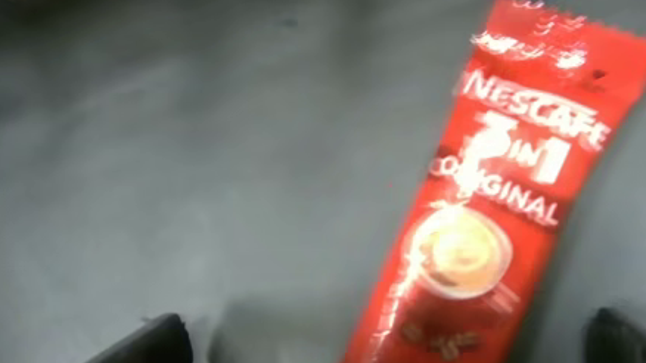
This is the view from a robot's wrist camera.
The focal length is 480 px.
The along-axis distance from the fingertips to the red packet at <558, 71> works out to 1.0 in.
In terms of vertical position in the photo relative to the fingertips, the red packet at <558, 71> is further up.
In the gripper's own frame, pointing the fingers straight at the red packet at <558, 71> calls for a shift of 1.4 in to the right and 1.9 in up.
